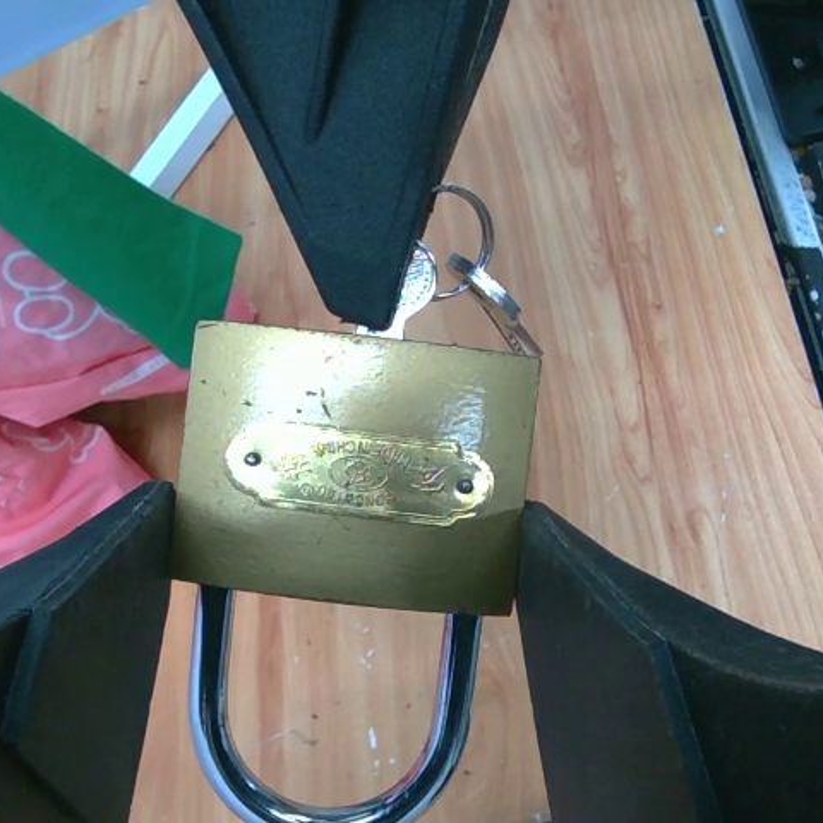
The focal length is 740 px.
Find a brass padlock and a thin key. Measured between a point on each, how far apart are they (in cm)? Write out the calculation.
Brass padlock: pixel (354, 458), depth ≈ 13.7 cm
Thin key: pixel (419, 283), depth ≈ 14.6 cm
Offset across the image ≈ 3.6 cm
Depth offset = 14.6 − 13.7 = 0.9 cm
Total distance = √(offset across the image² + depth offset²) = √(3.6² + 0.9²) = 3.7 cm
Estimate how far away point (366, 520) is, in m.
0.14
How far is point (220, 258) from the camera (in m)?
0.31
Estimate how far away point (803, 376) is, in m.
0.31
